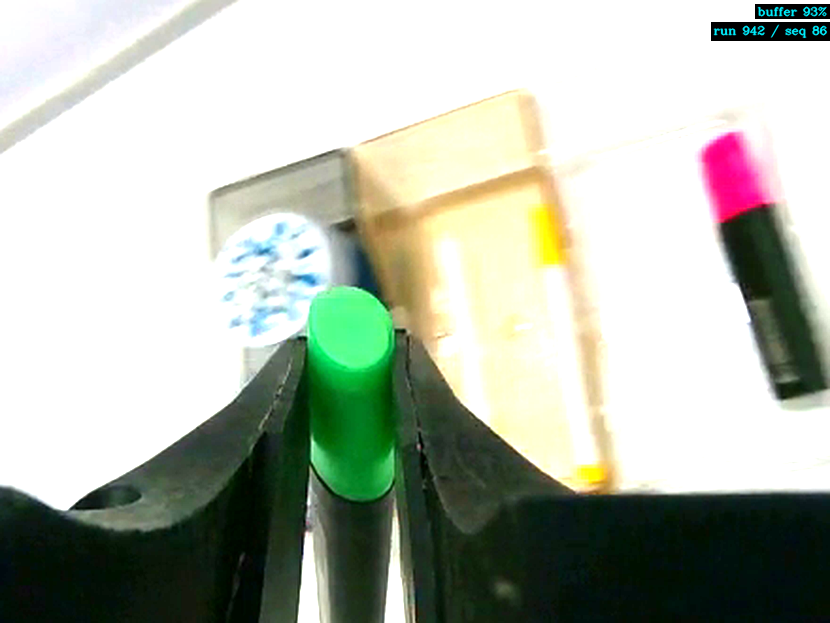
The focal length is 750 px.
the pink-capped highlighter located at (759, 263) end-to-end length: 106 mm
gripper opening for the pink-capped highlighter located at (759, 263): 23 mm
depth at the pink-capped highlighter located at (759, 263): 286 mm
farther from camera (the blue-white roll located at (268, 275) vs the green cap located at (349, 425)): the blue-white roll
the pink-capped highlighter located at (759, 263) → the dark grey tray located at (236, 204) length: 223 mm
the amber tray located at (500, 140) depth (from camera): 332 mm
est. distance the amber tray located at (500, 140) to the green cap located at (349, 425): 225 mm
